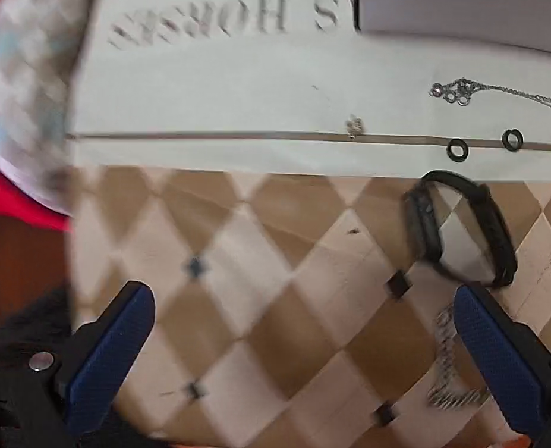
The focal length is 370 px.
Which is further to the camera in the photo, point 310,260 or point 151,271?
point 151,271

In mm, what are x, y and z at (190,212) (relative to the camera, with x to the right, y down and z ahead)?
(-52, -6, 220)

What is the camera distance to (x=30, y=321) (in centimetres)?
23.0

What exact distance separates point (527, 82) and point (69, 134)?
32.9 centimetres

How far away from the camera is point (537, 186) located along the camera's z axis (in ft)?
0.577

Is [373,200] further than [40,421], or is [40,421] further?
[373,200]

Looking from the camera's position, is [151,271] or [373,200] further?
[151,271]

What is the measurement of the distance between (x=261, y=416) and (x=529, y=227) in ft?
0.651

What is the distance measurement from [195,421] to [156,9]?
0.298 m

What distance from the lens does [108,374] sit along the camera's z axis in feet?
0.275

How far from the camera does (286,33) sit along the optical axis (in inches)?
8.33

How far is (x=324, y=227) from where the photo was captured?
0.665 ft

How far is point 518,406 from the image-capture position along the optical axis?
0.068 meters

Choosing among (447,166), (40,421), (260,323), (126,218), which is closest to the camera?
(40,421)

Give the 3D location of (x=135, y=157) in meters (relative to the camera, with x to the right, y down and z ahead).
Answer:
(-0.095, -0.042, 0.230)

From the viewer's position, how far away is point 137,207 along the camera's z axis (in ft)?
0.750

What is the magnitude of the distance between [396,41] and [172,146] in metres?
0.157

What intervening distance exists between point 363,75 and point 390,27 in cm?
3.7

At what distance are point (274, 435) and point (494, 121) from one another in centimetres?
23.7

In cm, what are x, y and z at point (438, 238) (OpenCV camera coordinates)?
(8.9, 1.0, 18.5)

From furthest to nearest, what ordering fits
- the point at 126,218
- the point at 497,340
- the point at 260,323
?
the point at 126,218 > the point at 260,323 > the point at 497,340

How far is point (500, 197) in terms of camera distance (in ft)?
0.596

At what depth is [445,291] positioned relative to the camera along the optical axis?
187 mm
